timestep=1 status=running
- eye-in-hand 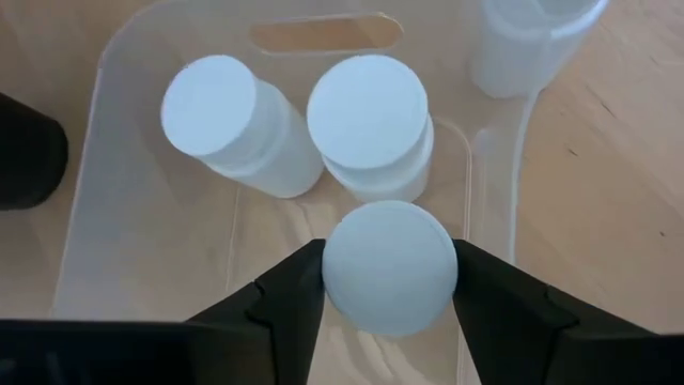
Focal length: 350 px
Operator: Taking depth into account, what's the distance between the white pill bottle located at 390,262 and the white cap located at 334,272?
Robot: 1.6cm
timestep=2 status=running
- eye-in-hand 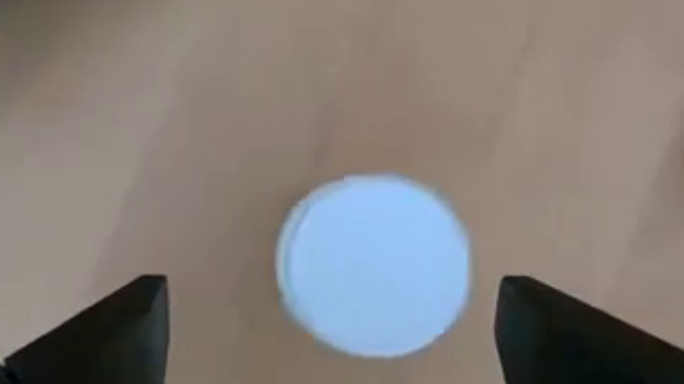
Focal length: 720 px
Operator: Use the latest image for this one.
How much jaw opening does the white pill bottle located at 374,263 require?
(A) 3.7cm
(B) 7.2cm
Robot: A
